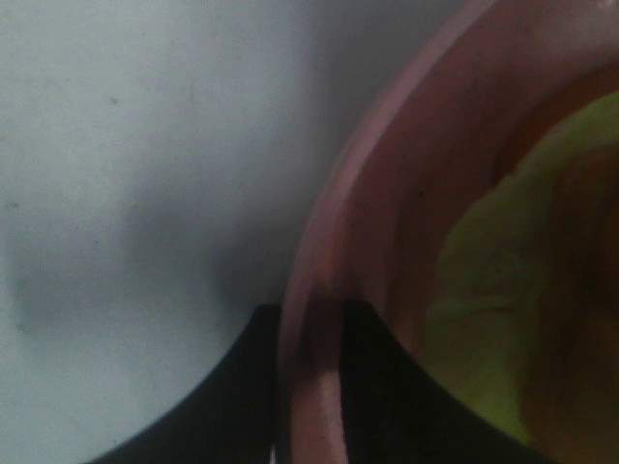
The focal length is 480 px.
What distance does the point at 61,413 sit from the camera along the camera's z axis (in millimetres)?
127

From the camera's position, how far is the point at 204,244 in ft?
0.39

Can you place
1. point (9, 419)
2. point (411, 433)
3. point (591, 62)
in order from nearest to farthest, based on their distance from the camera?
point (411, 433) < point (591, 62) < point (9, 419)

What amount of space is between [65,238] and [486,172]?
9.8 cm

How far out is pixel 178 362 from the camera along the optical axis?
12.8cm

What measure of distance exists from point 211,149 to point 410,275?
0.181ft

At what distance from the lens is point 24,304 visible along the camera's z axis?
117 mm

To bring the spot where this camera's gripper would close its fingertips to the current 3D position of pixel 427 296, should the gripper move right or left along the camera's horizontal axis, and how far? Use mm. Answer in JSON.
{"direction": "right", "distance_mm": 27}

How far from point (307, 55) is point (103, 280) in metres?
0.07

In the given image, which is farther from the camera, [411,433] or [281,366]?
[281,366]

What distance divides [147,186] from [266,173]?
0.092 feet

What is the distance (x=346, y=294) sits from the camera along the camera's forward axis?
11.4cm

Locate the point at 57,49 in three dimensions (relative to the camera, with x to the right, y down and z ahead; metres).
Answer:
(-0.053, -0.035, 0.103)

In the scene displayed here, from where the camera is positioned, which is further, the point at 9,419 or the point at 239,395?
the point at 9,419

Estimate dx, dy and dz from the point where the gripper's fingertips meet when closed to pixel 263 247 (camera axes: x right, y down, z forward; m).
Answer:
(-0.012, -0.023, 0.002)

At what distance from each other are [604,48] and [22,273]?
0.14 m

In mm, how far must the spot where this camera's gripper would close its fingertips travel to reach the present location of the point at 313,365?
7

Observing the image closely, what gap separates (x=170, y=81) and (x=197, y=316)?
0.06 m

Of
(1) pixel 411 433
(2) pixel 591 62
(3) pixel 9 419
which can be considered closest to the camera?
(1) pixel 411 433

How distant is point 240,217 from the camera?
0.391ft

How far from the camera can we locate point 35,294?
0.384ft

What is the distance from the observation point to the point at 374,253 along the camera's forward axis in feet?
0.36

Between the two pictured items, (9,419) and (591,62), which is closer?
(591,62)

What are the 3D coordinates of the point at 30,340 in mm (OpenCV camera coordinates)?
(-69, 31, 120)

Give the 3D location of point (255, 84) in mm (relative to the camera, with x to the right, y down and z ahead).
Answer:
(-12, -30, 111)

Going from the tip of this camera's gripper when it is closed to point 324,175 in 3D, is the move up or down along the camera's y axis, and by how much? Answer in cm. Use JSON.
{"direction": "up", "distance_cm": 4.1}

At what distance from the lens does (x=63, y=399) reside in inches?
4.95
